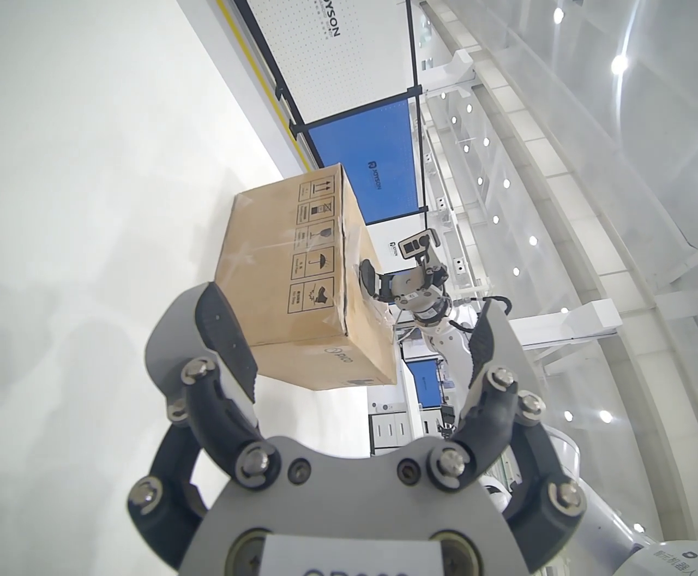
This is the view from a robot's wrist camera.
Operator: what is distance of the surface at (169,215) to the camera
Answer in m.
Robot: 0.26
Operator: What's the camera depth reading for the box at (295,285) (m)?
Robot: 0.27
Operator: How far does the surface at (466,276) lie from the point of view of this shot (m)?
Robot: 6.37
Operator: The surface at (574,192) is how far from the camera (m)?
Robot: 4.64
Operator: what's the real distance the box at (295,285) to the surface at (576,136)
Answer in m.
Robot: 6.35
